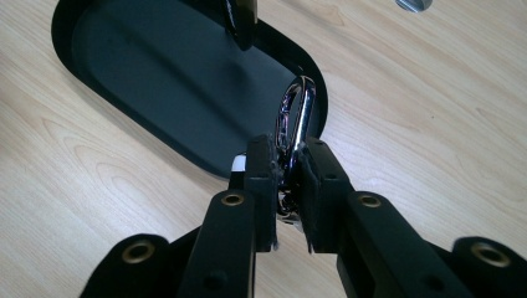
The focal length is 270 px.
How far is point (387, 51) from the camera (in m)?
0.307
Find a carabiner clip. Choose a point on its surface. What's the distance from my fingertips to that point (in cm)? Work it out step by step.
Where the fingertips would meet: pixel (284, 164), depth ≈ 11.2 cm
Carabiner clip: pixel (302, 83), depth ≈ 10.2 cm
Ahead = object depth - fingertip depth = 10.2 - 11.2 = -1.0 cm
Right of the fingertips ≈ 0.6 cm
Down from the fingertips ≈ -3.1 cm
Straight-line distance = √(ahead² + right² + down²) = √((-1.0)² + 0.6² + (-3.1)²) = 3.3 cm
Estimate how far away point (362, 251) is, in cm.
6.3
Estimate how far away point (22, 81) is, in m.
0.279
